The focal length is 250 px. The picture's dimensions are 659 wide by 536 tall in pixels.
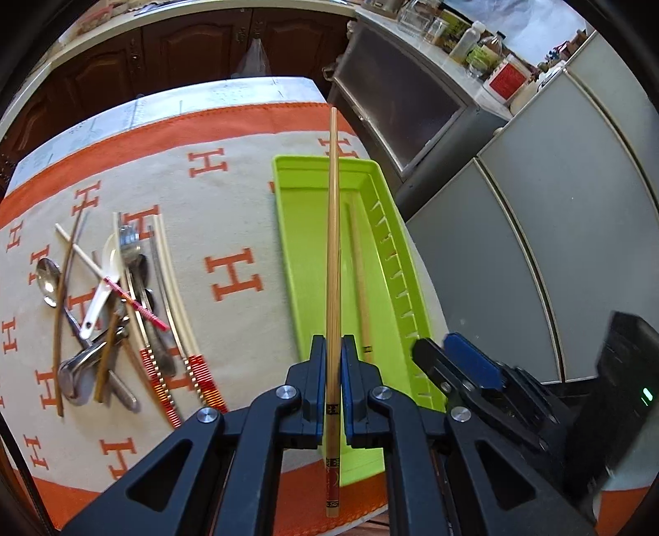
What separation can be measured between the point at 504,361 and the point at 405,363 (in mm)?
474

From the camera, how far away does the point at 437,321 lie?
0.895ft

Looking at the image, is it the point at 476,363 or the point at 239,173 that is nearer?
the point at 476,363

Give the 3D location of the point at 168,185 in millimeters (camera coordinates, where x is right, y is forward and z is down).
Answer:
(-180, 232, -107)

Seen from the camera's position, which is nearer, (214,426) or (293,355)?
(214,426)

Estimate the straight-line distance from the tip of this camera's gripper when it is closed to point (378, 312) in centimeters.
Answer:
13.1

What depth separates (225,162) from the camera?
0.26m

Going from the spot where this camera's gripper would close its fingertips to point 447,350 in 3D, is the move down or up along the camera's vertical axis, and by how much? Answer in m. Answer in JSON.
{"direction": "down", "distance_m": 0.023}

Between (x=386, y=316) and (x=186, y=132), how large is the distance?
13.54 inches

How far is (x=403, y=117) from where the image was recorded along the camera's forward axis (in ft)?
1.92

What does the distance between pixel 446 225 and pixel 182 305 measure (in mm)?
627

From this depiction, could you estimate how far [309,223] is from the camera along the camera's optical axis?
262mm

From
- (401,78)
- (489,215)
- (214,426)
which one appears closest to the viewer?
(214,426)

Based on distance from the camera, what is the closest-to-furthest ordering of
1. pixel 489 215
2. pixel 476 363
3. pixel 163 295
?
pixel 476 363, pixel 163 295, pixel 489 215

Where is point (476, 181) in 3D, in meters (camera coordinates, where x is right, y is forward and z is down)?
(0.344, 0.482, -0.228)

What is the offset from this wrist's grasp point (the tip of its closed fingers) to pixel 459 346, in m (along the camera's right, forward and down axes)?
(0.106, 0.049, 0.019)

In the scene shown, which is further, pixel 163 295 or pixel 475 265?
pixel 475 265

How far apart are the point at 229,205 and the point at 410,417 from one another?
251 millimetres

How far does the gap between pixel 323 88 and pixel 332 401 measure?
1.17 m

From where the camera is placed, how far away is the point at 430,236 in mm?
680

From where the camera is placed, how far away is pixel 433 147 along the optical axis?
54.0 centimetres

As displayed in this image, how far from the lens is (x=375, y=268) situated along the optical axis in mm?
267

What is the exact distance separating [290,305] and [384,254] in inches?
4.39

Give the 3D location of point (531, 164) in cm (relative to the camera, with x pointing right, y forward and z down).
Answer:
(40.3, 34.2, -22.8)

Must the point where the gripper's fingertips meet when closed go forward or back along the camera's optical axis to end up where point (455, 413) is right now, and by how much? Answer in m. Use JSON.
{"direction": "back", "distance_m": 0.066}

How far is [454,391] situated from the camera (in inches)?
4.81

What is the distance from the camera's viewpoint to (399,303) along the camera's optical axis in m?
0.24
